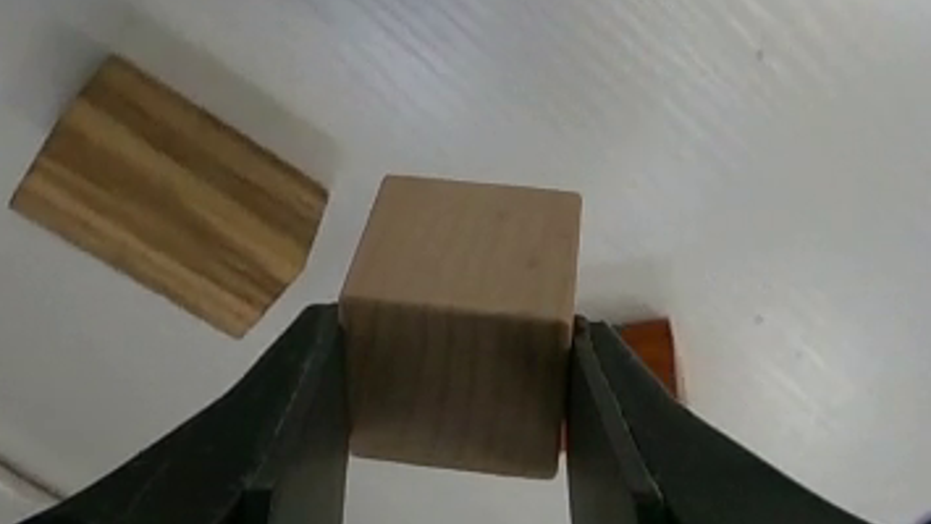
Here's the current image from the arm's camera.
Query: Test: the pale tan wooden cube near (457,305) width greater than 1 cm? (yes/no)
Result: yes
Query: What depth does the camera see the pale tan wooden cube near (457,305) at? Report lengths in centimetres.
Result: ~12.8 cm
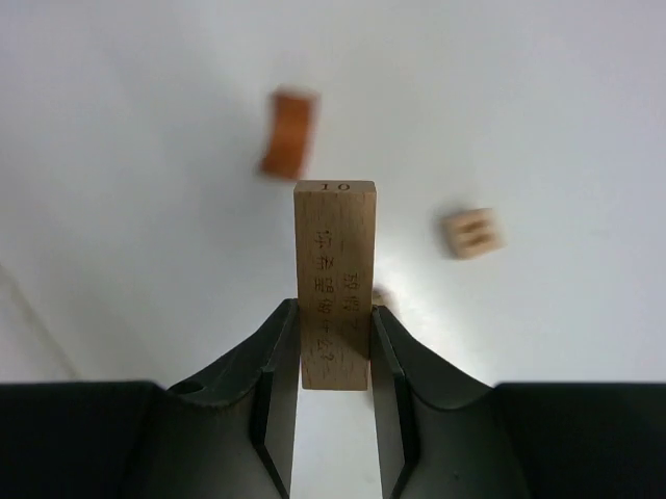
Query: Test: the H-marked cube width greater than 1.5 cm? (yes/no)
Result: yes
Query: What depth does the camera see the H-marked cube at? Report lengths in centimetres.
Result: ~29.5 cm
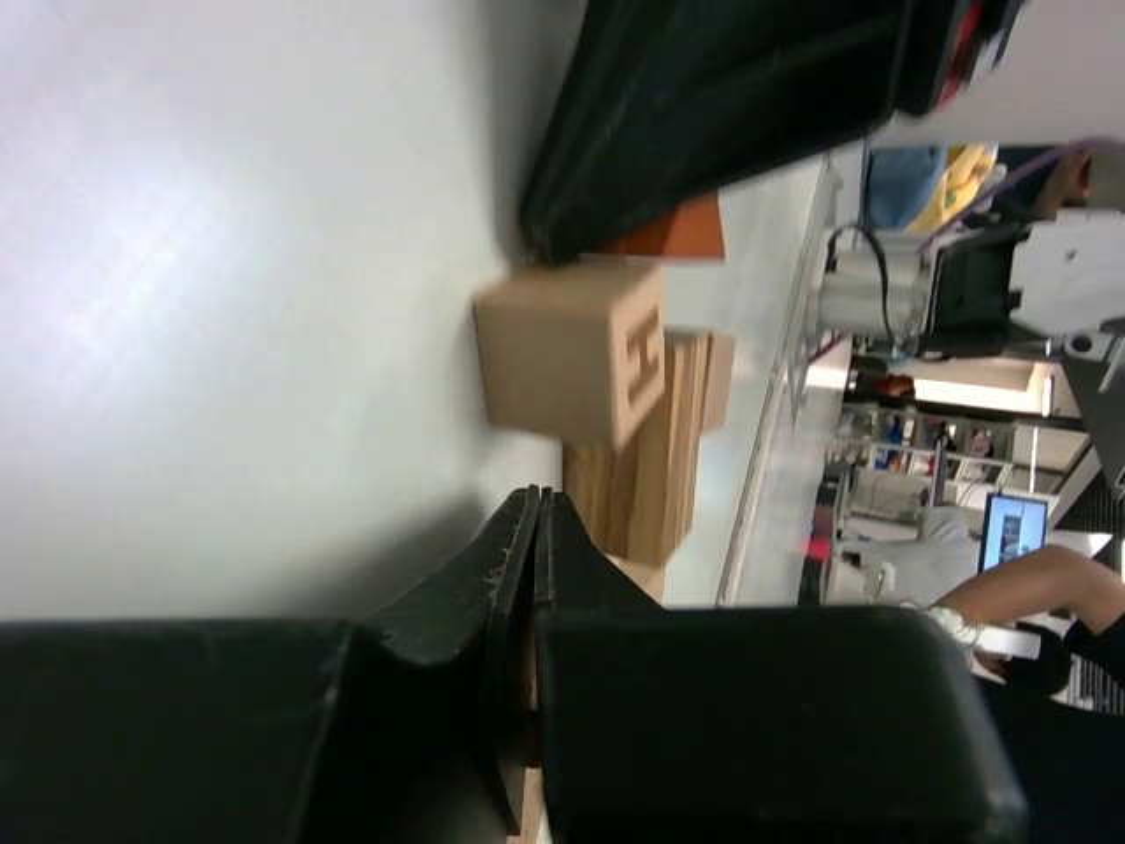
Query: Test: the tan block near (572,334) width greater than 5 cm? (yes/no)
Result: no
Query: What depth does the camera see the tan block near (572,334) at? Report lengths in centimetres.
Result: ~12.9 cm
